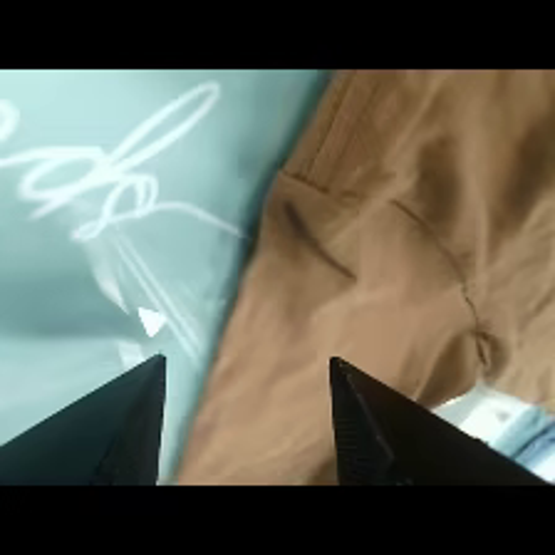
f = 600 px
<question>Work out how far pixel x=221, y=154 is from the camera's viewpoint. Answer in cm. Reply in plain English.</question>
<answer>That's 15.7 centimetres.</answer>
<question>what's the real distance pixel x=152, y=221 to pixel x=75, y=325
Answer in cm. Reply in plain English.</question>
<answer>I'd say 3.7 centimetres.</answer>
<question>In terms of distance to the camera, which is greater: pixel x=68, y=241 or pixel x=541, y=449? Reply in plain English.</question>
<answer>That would be pixel x=541, y=449.</answer>
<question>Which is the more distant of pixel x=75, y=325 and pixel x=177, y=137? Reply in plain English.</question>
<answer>It's pixel x=75, y=325.</answer>
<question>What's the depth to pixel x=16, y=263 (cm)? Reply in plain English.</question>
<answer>It's roughly 14.1 centimetres from the lens.</answer>
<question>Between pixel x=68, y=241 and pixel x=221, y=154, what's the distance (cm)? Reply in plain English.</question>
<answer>My estimate is 4.5 centimetres.</answer>
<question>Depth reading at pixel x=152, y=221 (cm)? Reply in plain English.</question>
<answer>It's 15.9 centimetres away.</answer>
